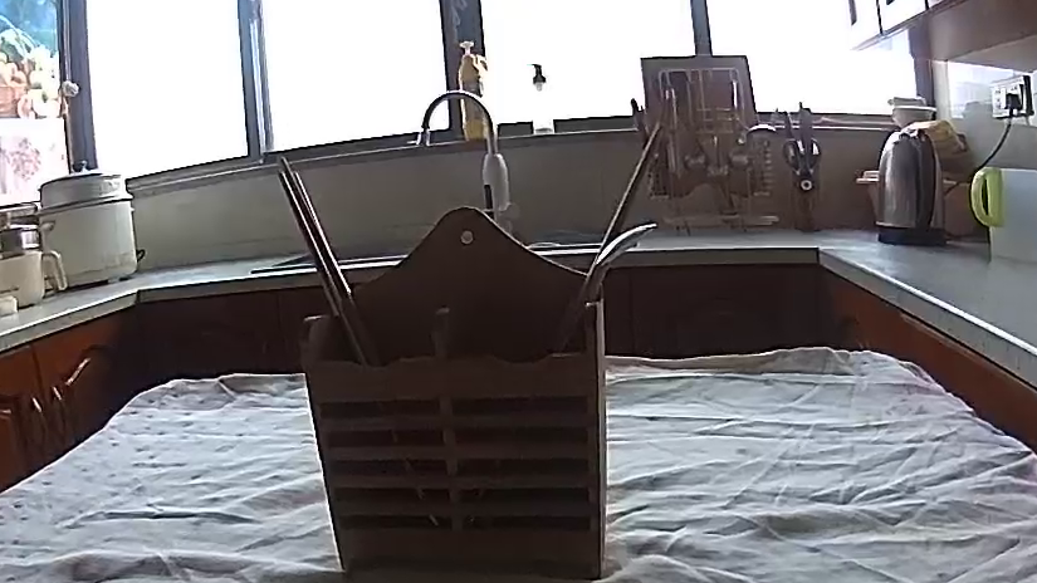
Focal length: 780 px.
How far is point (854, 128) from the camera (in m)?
1.674
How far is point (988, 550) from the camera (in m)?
0.341
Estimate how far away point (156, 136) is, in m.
2.282
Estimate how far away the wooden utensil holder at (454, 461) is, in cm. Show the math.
Real size ≈ 14.4 cm
Edge pixels: (319, 454), (604, 440)
Size in the image = √((604 - 319)² + (454 - 440)²) = 285 px
Distance = focal length × real size / size in the image = 780 × 14.4 / 285 = 39.4 cm
